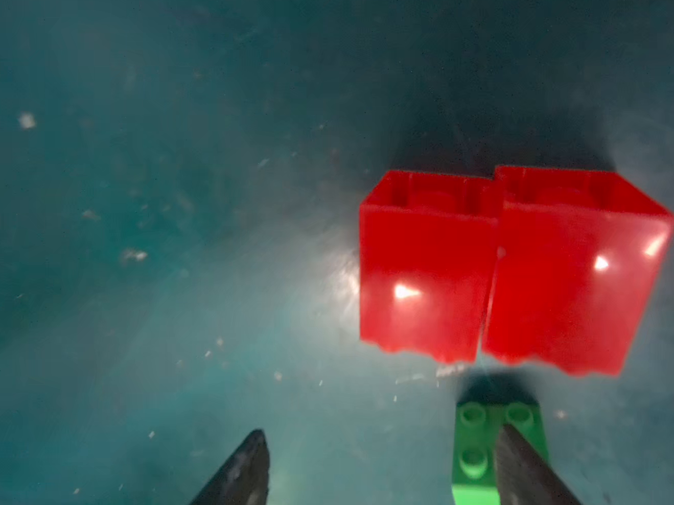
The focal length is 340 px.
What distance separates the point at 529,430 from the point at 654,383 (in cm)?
4.3

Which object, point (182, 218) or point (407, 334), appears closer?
point (407, 334)

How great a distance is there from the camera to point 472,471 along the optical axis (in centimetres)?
10.7

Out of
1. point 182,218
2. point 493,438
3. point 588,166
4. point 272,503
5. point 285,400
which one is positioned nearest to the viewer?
point 588,166

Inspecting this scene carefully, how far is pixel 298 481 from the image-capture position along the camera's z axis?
0.632ft

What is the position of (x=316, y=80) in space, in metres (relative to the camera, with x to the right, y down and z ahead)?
(-0.006, -0.048, 0.103)

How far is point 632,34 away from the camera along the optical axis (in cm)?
7.2

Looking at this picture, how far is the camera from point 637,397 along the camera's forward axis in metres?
0.107

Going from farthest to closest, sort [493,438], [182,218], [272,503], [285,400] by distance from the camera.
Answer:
[272,503], [285,400], [182,218], [493,438]

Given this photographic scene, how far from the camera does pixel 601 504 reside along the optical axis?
0.426ft

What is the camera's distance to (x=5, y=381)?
0.255 m

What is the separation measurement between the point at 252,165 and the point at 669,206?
125 millimetres

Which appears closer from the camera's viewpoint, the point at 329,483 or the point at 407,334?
the point at 407,334

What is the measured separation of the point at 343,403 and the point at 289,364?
1.15 inches

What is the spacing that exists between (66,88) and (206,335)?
104 mm

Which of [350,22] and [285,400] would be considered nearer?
[350,22]

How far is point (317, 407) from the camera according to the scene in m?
0.162

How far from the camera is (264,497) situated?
0.319 ft

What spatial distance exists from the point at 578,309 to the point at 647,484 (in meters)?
0.106

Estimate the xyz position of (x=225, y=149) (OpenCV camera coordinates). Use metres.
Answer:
(-0.038, -0.033, 0.123)

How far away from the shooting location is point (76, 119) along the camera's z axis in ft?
0.460

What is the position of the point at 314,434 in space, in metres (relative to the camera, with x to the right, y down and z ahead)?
(-0.010, 0.083, 0.171)

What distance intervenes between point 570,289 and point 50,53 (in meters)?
0.178
